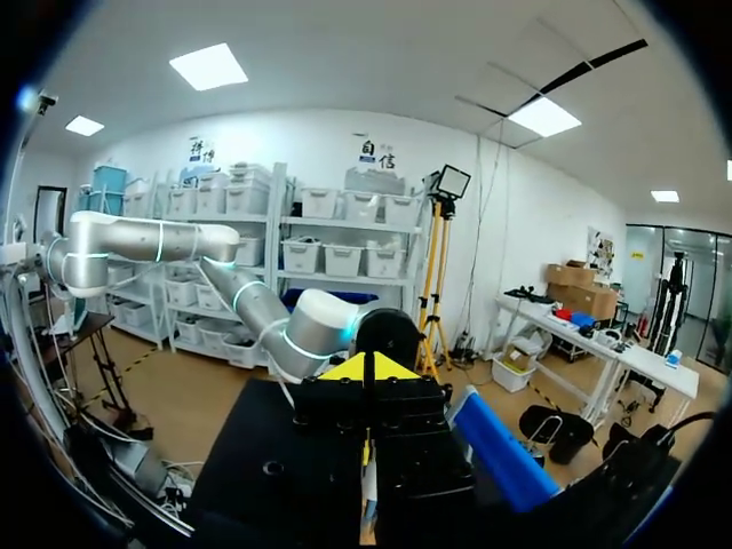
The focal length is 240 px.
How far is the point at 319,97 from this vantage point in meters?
1.930

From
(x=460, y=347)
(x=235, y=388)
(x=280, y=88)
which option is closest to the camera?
(x=235, y=388)

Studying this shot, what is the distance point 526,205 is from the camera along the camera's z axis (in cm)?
257.1

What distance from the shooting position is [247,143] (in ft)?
6.802

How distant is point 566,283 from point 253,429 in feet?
11.321

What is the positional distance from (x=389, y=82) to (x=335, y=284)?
6.508ft

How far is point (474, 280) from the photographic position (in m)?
2.575

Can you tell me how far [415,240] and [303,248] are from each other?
0.991 meters

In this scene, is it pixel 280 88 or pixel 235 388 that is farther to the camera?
pixel 280 88

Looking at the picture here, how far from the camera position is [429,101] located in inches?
73.06

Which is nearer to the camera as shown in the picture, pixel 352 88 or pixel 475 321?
pixel 352 88

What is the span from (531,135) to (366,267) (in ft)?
7.847

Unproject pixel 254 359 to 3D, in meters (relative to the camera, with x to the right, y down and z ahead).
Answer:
(-0.978, 0.775, 1.751)

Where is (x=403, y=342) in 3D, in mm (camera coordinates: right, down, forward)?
(33, 78, 239)

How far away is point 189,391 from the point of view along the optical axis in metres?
1.323

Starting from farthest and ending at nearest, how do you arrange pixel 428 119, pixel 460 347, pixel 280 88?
1. pixel 460 347
2. pixel 428 119
3. pixel 280 88

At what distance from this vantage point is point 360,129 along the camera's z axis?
2.210 meters

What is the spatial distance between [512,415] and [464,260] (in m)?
1.692

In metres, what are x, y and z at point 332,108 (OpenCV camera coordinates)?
(-0.412, -1.688, 2.137)

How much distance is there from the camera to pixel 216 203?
5.436 ft

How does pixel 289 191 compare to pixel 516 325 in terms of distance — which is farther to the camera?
pixel 516 325

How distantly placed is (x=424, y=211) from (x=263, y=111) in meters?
2.038

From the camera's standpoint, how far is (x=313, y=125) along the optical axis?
2.144 metres
